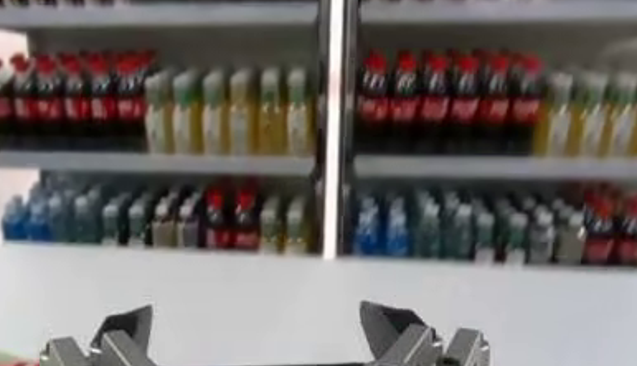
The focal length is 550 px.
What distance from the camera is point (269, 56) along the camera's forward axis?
4.463 ft

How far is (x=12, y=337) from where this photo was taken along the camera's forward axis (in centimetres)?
46.0

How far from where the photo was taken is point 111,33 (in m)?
1.377

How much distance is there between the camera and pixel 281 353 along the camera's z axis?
0.471m

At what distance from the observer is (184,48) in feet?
4.507

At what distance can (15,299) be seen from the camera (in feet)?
1.742

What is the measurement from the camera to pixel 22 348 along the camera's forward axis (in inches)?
17.42
